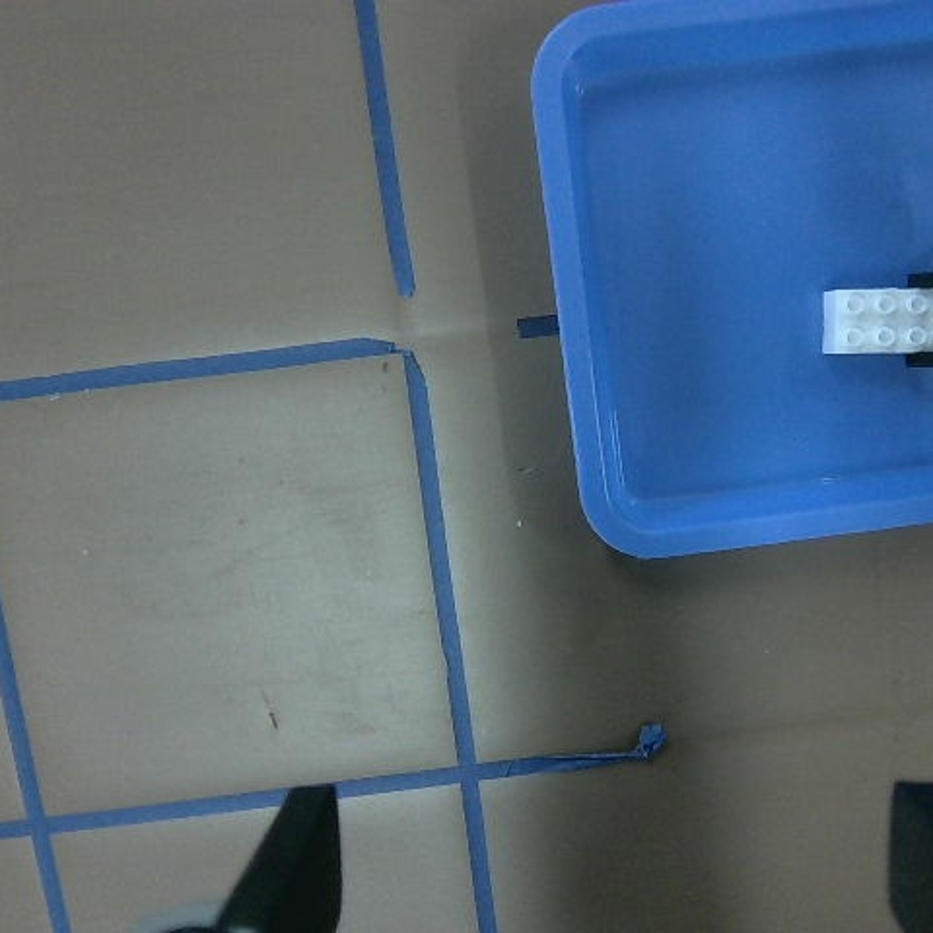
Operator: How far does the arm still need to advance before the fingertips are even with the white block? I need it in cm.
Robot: 30.7
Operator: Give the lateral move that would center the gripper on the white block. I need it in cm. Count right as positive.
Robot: 14.4
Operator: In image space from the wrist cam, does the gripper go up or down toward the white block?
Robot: up
